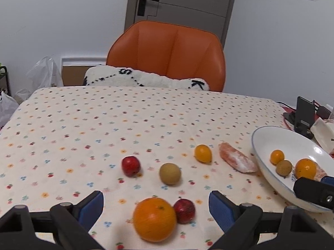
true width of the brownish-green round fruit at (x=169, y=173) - 2.7 cm.
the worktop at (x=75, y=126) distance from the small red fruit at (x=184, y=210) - 22.8 cm.
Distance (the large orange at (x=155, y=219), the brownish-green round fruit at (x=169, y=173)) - 7.7 cm.
